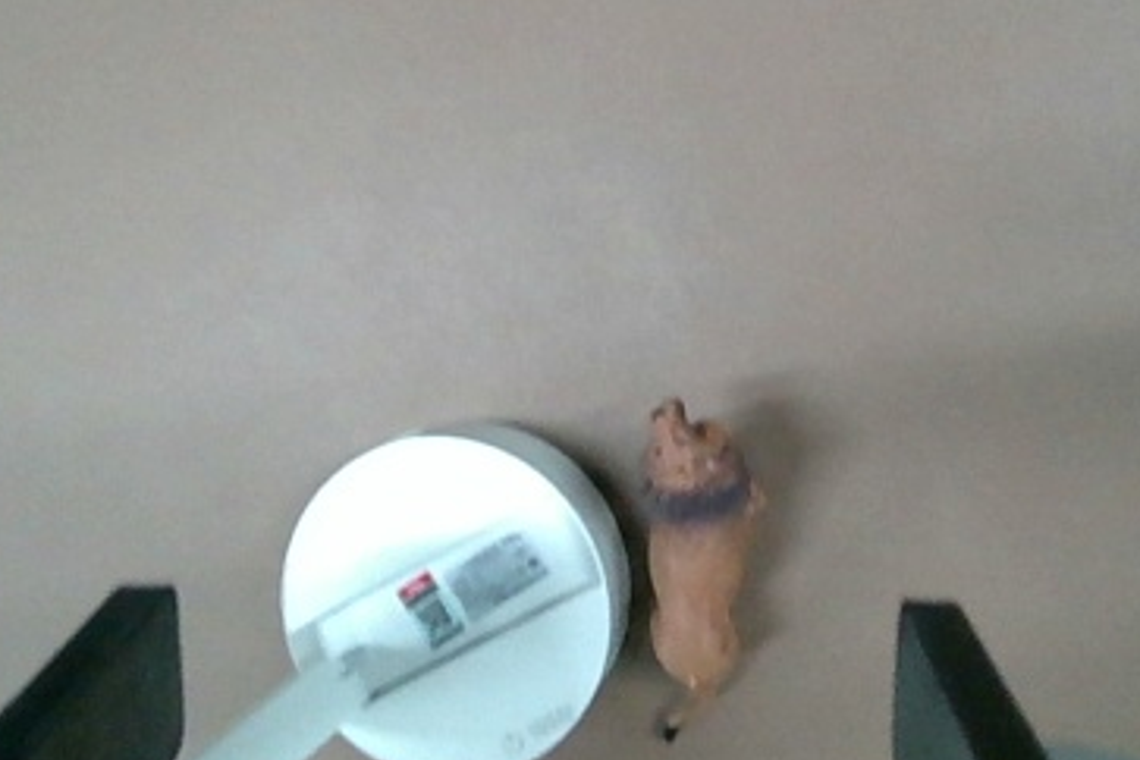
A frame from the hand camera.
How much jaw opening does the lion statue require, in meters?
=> My estimate is 0.033 metres.
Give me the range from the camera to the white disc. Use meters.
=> Estimated at 0.424 metres.
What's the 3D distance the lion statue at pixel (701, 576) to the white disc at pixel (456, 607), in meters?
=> Around 0.097 metres, point to point.
